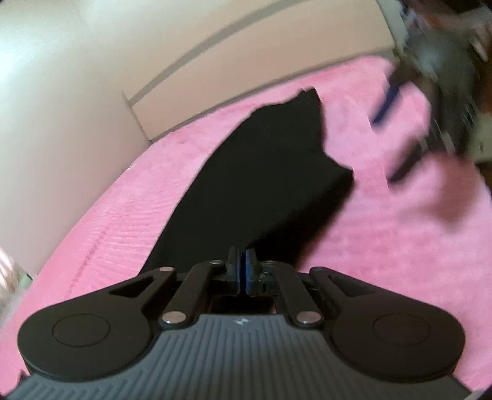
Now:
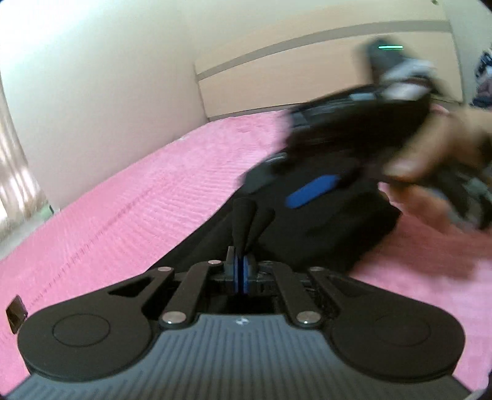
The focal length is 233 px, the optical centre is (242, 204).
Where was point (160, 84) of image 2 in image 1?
[95, 121]
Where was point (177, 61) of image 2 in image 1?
[105, 93]
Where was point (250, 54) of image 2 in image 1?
[173, 65]
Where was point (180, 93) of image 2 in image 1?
[117, 124]
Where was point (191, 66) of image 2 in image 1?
[121, 94]
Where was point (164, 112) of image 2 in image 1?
[107, 147]
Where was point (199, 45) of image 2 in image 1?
[123, 71]
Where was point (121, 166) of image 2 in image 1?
[80, 213]
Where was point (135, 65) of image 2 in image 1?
[67, 109]
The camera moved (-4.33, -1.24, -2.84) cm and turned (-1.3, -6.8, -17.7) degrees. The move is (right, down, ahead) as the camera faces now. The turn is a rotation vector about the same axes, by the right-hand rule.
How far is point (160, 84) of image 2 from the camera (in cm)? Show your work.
Same point in image 1: (95, 121)
Lens distortion: too large to triangulate
Estimated depth ≈ 115.0 cm
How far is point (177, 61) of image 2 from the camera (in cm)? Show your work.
Same point in image 1: (105, 93)
Lens distortion: too large to triangulate
Estimated depth ≈ 118.1 cm
